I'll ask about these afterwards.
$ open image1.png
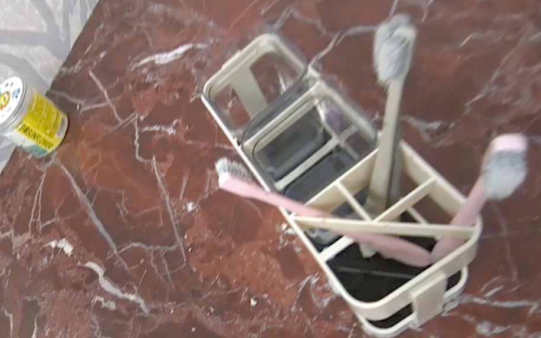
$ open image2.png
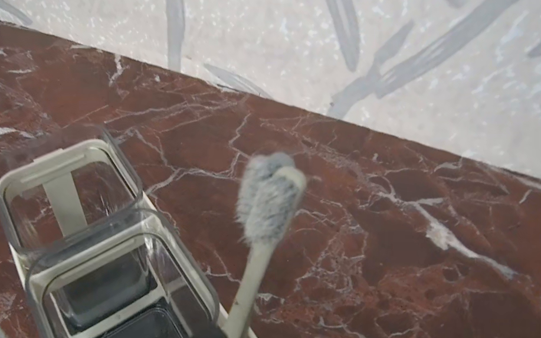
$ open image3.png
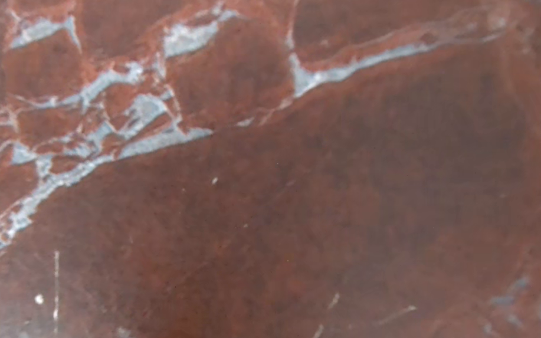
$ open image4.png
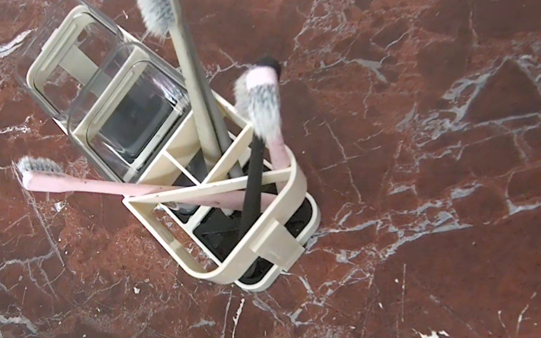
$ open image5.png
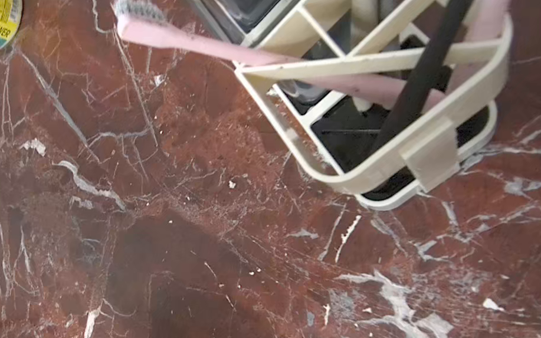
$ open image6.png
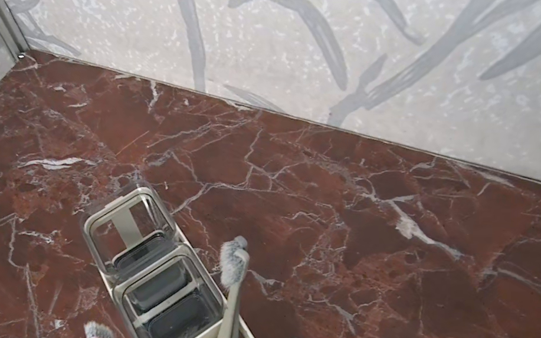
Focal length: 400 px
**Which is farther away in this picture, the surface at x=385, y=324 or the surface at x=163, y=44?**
surface at x=163, y=44

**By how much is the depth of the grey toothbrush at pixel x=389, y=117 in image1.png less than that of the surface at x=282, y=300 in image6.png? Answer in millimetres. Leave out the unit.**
179

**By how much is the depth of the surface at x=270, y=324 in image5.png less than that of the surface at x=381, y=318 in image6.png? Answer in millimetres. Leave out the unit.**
128

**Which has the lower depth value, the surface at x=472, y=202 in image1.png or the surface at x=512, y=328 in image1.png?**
surface at x=472, y=202 in image1.png

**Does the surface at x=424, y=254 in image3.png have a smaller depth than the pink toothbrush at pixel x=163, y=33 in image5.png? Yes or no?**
yes

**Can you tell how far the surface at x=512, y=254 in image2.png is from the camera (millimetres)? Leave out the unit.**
365

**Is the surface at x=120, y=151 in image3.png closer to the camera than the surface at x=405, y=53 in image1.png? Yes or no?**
yes

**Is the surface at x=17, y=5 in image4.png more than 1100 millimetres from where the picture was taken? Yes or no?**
no

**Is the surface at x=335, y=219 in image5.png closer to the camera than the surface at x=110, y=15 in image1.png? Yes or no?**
yes

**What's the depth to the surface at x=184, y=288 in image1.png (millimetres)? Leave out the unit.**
392

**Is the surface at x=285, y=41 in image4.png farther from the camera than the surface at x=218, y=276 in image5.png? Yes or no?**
yes

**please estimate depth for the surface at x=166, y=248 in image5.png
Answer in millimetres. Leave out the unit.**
329

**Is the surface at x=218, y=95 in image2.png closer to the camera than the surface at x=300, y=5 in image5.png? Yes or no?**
no

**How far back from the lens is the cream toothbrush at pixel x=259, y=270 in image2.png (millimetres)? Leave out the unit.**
133

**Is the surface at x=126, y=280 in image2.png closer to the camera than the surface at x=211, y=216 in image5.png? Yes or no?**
yes

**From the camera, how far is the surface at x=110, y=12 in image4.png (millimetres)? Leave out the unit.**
421

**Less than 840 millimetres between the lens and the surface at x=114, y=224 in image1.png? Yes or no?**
yes

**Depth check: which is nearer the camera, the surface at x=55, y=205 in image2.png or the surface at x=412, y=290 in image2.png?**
surface at x=55, y=205 in image2.png

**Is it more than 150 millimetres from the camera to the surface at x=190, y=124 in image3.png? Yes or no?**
no

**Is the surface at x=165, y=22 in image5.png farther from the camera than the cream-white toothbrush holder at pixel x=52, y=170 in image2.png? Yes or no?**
no

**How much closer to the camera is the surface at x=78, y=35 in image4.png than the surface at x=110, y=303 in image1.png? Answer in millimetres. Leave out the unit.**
100

